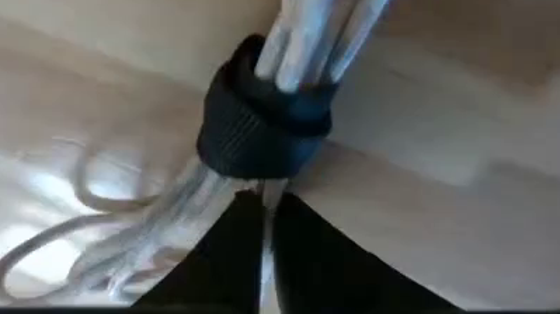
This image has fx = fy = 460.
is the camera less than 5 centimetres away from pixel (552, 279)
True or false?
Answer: false
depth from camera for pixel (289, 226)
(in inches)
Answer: around 3.6 inches
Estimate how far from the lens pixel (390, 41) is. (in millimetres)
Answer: around 81 millimetres
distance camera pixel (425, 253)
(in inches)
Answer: around 4.4 inches
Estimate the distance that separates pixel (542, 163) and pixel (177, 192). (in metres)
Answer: around 0.077 metres
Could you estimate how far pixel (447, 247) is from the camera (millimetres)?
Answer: around 109 millimetres
